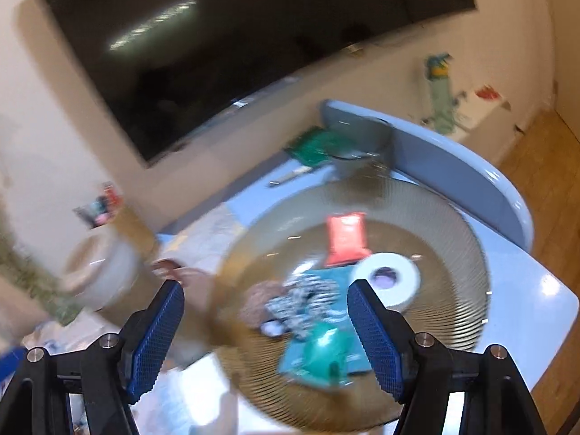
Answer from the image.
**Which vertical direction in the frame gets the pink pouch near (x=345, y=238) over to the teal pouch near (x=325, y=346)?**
down

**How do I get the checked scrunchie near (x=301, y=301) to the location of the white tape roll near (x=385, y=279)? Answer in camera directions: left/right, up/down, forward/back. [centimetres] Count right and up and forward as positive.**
(8.7, 2.2, -1.1)

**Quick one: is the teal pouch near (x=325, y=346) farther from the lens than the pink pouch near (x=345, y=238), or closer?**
closer

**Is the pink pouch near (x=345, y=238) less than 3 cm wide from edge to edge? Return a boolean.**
false

